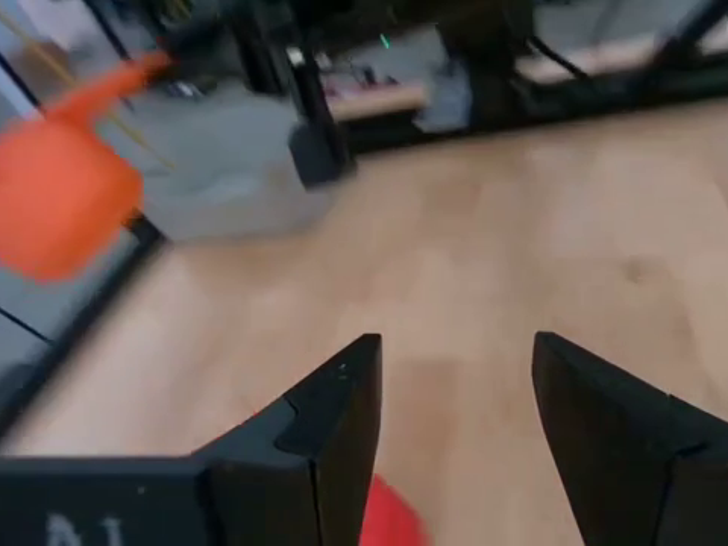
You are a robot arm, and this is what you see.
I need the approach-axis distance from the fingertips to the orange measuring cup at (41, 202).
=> 5.4 inches.
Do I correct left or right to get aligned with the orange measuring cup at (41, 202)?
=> Left.
